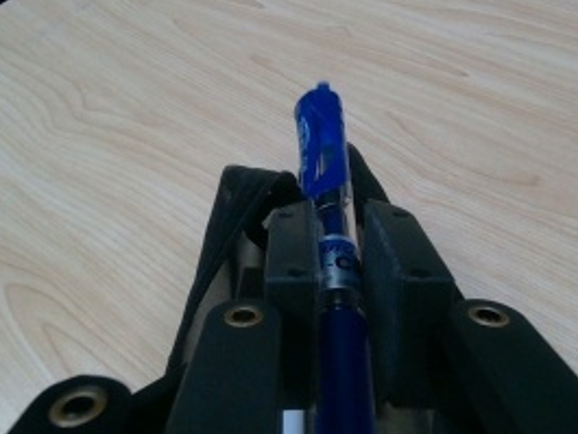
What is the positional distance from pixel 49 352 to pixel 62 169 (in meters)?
0.13

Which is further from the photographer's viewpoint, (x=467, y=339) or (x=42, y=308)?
(x=42, y=308)

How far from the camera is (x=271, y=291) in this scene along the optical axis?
0.08m

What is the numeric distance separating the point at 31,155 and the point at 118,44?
12.2 cm

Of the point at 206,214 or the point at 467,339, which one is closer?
the point at 467,339

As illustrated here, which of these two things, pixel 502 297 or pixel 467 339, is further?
pixel 502 297

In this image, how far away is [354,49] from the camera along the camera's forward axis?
13.60 inches

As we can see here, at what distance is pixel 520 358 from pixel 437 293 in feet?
0.05

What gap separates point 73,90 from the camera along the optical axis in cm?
36.0

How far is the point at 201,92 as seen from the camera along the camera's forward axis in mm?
339

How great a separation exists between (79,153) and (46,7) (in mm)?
203

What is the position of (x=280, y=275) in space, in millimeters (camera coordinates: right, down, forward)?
(-1, 10, 78)

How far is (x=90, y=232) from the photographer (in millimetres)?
280

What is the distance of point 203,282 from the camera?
16.7 centimetres

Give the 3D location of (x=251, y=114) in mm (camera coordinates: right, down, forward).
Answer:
(-25, -69, 320)

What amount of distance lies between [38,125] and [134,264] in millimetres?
154

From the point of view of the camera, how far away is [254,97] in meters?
0.33

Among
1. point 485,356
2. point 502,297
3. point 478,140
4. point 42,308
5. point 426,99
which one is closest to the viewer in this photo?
point 485,356

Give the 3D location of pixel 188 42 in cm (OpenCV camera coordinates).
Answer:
(-7.9, -13.8, 37.5)

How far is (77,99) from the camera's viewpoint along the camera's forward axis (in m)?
0.35

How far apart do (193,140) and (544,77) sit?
0.23 m

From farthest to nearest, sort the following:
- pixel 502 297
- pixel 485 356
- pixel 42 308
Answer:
pixel 42 308, pixel 502 297, pixel 485 356

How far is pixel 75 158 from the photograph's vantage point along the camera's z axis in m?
0.32
